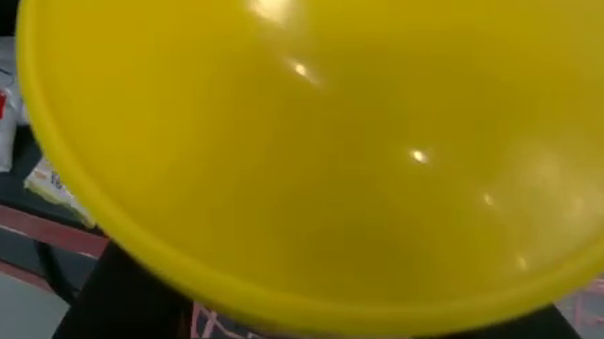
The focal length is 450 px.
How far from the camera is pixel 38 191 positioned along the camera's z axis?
0.544m

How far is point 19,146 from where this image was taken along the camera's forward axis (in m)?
0.596

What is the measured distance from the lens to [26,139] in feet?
1.980

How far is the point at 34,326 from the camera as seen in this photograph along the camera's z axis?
3.270ft

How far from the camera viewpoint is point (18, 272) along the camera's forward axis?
1005mm

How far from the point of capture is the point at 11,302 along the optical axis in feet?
3.356

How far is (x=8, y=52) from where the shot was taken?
0.622 m

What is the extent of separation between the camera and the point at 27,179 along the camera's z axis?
549mm
